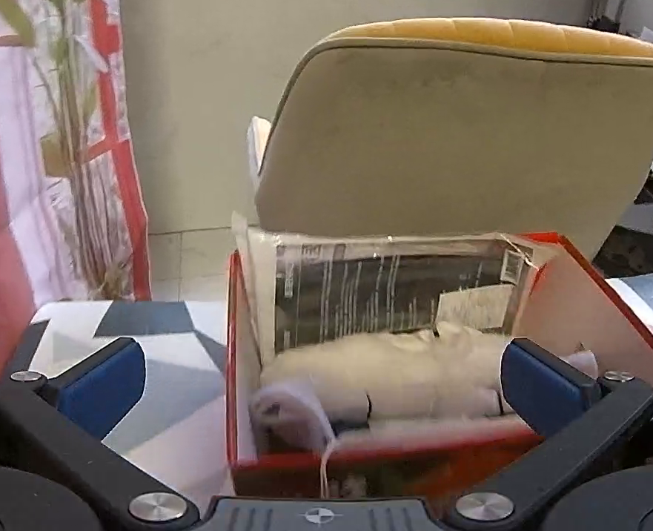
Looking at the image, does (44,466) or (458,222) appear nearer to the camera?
(44,466)

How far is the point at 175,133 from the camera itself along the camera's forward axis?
165.1 cm

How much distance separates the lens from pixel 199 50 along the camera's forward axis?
5.008 feet

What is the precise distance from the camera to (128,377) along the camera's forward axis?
130 mm

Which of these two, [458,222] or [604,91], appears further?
[458,222]

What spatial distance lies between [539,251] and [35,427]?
17.25 inches

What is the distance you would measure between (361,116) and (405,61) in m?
0.067

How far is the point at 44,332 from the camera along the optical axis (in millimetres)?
553

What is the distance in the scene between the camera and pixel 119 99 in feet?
2.691

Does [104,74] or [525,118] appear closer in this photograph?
[525,118]

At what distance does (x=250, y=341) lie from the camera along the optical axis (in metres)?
0.432

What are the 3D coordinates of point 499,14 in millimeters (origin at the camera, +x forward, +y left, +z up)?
(1625, -573, 814)

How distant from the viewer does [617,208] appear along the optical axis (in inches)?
23.93

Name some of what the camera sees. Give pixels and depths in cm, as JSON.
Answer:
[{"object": "red cardboard box", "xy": [621, 306], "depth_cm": 39.9}, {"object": "plant", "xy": [65, 69], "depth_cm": 61.6}]

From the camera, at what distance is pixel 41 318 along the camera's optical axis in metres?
0.575

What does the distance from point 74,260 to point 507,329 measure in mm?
541

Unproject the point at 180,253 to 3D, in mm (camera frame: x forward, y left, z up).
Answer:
(1725, 464, 35)

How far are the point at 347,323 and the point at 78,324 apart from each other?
1.031 ft
